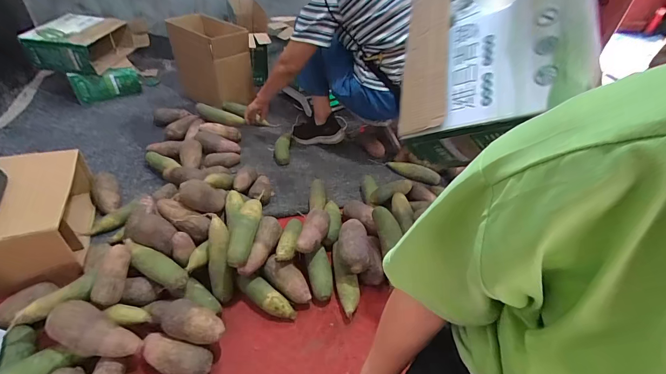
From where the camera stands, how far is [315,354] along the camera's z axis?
70.4 centimetres

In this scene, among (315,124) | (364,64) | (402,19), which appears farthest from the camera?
(315,124)

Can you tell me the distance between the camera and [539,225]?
0.585ft

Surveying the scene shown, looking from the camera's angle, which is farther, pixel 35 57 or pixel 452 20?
pixel 35 57

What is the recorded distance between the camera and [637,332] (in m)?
0.163

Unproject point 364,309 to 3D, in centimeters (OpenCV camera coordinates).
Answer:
(7.6, 29.9, 77.9)

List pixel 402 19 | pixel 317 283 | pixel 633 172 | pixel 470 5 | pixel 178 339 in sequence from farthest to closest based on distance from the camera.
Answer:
pixel 402 19 → pixel 317 283 → pixel 178 339 → pixel 470 5 → pixel 633 172

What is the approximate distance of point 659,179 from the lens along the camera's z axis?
0.484 feet

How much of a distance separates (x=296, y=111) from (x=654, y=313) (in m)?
1.466

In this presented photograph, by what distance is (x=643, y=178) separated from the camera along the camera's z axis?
0.151 m

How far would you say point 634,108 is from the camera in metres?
0.157

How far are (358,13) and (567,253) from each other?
941 mm

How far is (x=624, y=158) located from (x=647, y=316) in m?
0.079

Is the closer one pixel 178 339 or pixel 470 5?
pixel 470 5

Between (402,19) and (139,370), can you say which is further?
(402,19)

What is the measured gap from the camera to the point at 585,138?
0.168 meters

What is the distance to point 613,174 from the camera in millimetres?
156

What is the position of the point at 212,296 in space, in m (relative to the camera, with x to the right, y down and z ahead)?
(-0.285, 0.258, 0.756)

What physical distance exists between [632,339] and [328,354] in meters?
0.634

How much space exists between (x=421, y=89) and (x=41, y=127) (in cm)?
157.4

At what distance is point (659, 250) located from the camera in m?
0.154

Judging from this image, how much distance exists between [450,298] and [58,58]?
6.041 feet

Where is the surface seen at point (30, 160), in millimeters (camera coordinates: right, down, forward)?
(-855, -76, 907)
